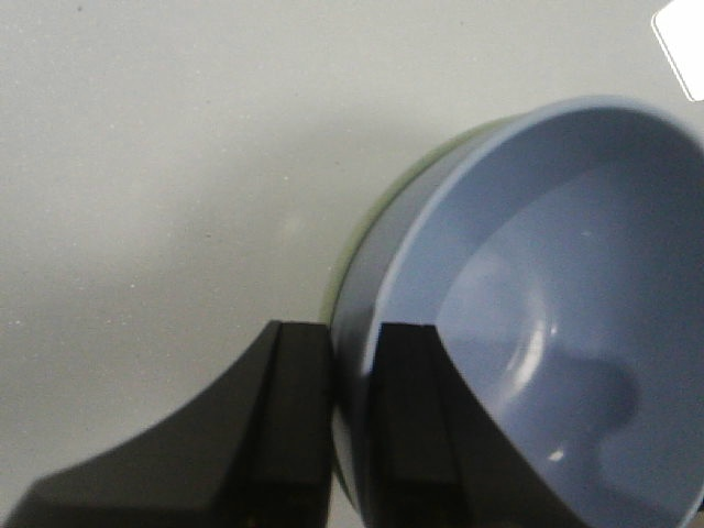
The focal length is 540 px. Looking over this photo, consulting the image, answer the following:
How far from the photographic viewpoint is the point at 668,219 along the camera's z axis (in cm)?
17.0

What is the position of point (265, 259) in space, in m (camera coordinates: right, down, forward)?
(-0.030, 0.007, 0.188)

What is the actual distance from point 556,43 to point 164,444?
206mm

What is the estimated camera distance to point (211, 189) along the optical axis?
0.183m

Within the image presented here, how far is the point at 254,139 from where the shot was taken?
0.185m

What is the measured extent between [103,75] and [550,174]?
0.475ft

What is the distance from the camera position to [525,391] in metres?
0.193

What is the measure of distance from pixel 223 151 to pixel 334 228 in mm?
46

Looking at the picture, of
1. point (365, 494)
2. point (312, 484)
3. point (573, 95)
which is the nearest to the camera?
point (312, 484)

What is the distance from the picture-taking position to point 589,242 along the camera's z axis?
0.186 meters

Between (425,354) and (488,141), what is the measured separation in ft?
0.214

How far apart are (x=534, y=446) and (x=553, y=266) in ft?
0.202

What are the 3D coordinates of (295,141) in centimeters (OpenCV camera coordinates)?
(-2.0, -3.4, 18.8)

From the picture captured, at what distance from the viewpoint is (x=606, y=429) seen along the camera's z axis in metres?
0.184

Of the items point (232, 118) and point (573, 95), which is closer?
point (232, 118)

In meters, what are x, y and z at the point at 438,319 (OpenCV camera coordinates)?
(0.029, 0.027, 0.185)

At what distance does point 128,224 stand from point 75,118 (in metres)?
0.037

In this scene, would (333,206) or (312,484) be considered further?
(333,206)

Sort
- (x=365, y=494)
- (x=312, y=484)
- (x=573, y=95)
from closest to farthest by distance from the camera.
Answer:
(x=312, y=484), (x=365, y=494), (x=573, y=95)

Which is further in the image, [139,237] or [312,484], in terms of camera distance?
[139,237]

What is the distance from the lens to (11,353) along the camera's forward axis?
171mm

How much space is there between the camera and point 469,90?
205 millimetres

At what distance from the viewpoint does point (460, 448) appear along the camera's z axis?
3.04 inches
